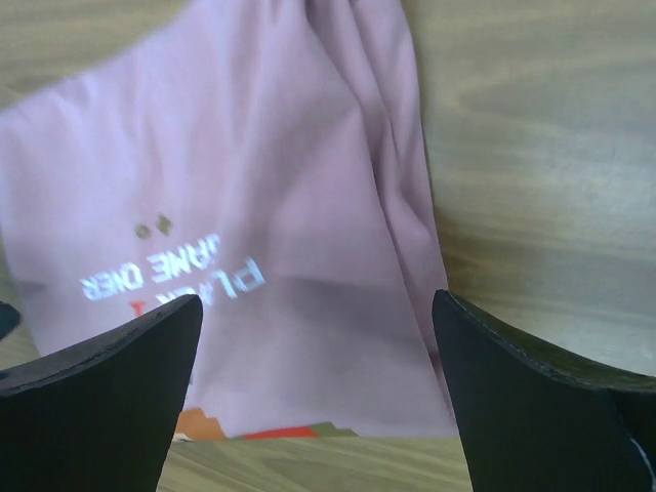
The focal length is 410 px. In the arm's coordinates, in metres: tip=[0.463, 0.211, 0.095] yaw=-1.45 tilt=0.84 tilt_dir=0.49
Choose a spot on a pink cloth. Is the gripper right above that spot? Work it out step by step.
Pink cloth: pixel (288, 164)
Spot straight below the gripper: (344, 285)
Gap right in the image ≈ -0.028 m
Gap up in the image ≈ 0.054 m
Image right, in the arm's axes = (cos(yaw), sin(yaw)) = (cos(-1.45), sin(-1.45)) = (0.121, -0.993)
Image up, in the arm's axes = (-sin(yaw), cos(yaw)) = (0.993, 0.121)
Move = gap right × image right + gap up × image up = -0.028 × (0.121, -0.993) + 0.054 × (0.993, 0.121) = (0.050, 0.034) m
New position = tip + move = (0.463, 0.211) + (0.050, 0.034) = (0.513, 0.245) m
Distance to move = √(0.050² + 0.034²) = 0.060 m
Lined up (within 0.02 m)? 0.060 ≥ 0.02, so no
